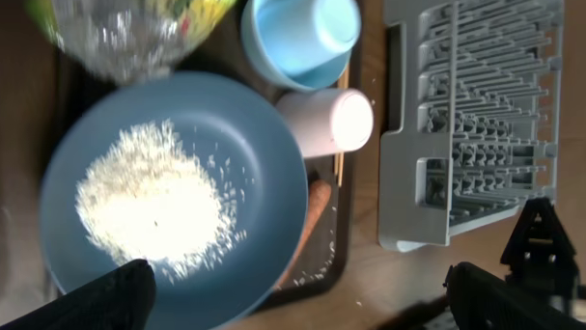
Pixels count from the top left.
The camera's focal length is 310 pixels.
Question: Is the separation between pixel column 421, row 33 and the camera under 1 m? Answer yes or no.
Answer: Yes

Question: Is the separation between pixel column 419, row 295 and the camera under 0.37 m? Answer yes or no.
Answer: No

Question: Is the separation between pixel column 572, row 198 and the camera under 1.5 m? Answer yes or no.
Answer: Yes

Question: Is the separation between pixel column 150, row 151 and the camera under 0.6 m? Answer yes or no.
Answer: Yes

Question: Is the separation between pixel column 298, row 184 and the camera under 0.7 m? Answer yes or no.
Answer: Yes

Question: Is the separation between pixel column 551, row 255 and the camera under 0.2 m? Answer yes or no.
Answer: No

